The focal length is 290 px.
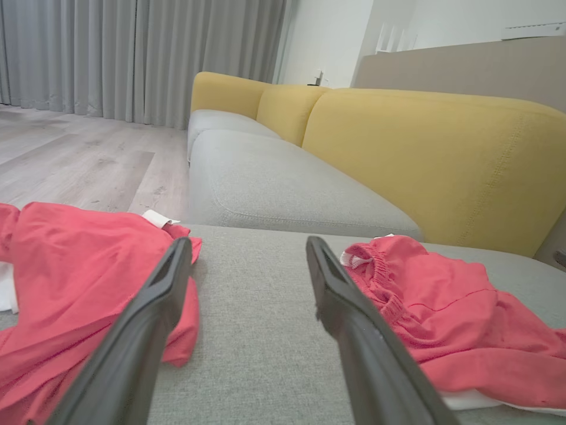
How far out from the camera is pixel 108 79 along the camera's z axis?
301.5 cm

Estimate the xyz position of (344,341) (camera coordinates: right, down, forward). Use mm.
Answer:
(16, 34, 76)

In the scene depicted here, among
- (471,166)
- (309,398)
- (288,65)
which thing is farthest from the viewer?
(288,65)

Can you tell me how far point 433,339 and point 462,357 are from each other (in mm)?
24

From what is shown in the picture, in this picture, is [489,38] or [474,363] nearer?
[474,363]

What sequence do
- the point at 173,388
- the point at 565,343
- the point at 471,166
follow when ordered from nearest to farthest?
the point at 173,388 < the point at 565,343 < the point at 471,166

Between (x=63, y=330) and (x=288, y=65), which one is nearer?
(x=63, y=330)

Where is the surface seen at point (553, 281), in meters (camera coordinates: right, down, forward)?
(0.453, 0.116, 0.511)

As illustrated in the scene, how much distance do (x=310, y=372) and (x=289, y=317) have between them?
0.179 ft

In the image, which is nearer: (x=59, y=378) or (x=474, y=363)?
(x=59, y=378)

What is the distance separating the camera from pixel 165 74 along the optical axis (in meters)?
3.185

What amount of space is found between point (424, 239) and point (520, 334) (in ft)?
1.813

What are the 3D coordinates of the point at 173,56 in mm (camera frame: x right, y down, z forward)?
(-1219, -1749, 3141)

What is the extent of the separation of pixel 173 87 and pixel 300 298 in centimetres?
358.2

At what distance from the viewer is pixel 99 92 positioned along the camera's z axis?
303.5cm

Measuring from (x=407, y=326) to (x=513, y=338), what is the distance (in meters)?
0.113

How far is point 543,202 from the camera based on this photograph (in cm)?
75.0

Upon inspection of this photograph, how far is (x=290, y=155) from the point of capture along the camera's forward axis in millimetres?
1150

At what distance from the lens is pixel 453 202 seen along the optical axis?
765mm

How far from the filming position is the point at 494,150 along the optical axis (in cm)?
70.1

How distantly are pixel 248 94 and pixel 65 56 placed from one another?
205.9 centimetres

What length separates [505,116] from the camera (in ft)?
2.317

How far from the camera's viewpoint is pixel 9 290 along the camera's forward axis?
20.3 centimetres
